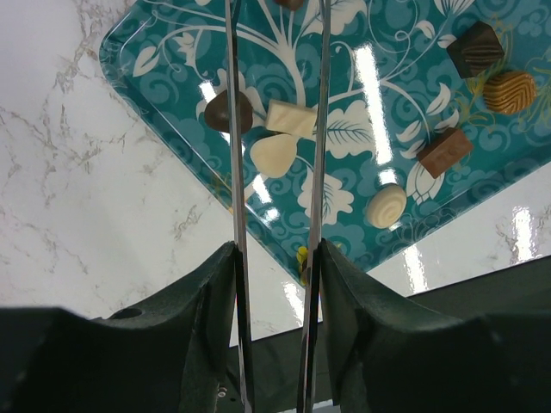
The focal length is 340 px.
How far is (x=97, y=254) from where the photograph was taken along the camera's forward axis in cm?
30.5

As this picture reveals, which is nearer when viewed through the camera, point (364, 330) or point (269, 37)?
point (364, 330)

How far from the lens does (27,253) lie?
0.303 m

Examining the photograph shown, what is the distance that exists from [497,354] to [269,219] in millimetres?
258

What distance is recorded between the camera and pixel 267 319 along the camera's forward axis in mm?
343

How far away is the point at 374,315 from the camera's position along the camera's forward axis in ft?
0.235

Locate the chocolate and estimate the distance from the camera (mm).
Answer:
(291, 118), 237 mm

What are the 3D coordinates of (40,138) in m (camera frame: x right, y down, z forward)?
(-0.186, -0.053, 0.258)

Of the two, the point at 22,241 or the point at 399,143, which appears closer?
the point at 399,143

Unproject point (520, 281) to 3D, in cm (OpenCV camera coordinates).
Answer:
(23.6, 7.3, 32.7)

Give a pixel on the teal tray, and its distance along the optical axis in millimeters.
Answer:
[155,42], 227 millimeters

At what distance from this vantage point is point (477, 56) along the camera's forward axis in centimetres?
22.2

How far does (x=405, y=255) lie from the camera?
1.025 ft

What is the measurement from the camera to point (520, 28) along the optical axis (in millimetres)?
228

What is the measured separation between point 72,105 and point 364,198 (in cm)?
23.6

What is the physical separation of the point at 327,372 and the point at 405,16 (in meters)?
0.343

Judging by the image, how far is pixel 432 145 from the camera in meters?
0.252

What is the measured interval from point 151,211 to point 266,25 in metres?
0.172

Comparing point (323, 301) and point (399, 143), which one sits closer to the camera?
point (323, 301)
